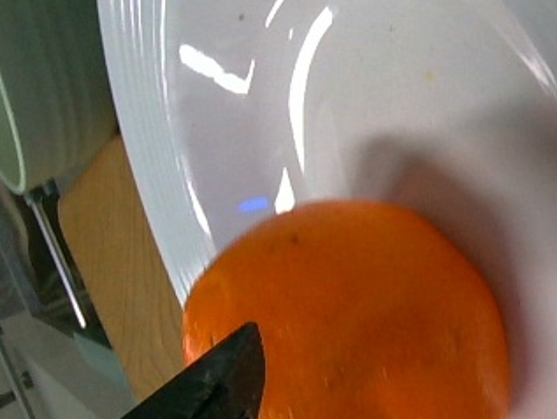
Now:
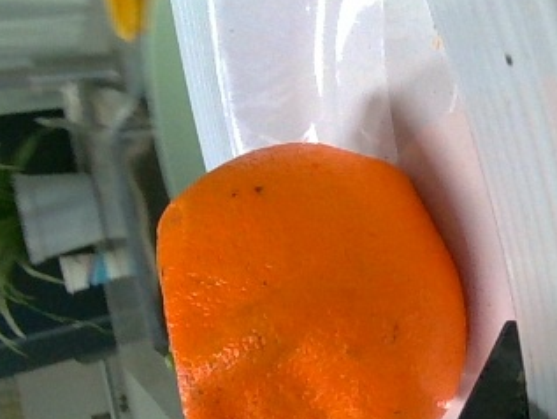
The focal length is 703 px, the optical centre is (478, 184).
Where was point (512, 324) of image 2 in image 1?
moved
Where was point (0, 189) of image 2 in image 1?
out of view
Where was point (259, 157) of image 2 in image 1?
moved
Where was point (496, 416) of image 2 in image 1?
on the gripper
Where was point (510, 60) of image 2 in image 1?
moved
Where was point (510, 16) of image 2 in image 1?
moved
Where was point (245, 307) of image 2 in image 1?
moved
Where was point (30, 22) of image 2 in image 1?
out of view
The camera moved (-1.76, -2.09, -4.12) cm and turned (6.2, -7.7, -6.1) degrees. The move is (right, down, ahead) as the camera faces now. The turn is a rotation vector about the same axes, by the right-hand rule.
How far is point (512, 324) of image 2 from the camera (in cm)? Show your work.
Match in image 1: it moved, so can't triangulate
Depth by eye: about 9.7 cm
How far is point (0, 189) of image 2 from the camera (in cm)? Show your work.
Match in image 1: out of view, so can't triangulate
Depth by eye: about 131.8 cm
